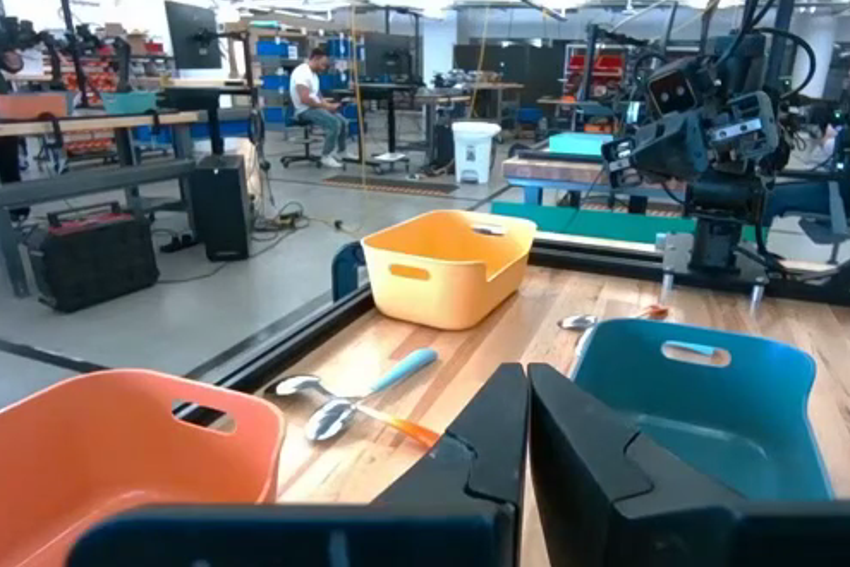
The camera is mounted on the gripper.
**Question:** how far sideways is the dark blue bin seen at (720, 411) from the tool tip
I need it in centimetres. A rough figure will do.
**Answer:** Just about 17 centimetres right.

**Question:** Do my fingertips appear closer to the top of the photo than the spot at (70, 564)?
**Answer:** Yes.

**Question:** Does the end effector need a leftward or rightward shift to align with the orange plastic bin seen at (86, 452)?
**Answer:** Left, no doubt.

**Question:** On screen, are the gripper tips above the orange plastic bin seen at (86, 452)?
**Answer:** Yes.

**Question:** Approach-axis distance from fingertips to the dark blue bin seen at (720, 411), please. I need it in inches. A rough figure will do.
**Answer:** 11 inches.

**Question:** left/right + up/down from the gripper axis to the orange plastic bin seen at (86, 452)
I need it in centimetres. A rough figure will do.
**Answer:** Go 23 centimetres left and 14 centimetres down.

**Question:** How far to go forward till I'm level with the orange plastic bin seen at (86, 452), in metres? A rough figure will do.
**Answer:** That'd be 0.17 metres.

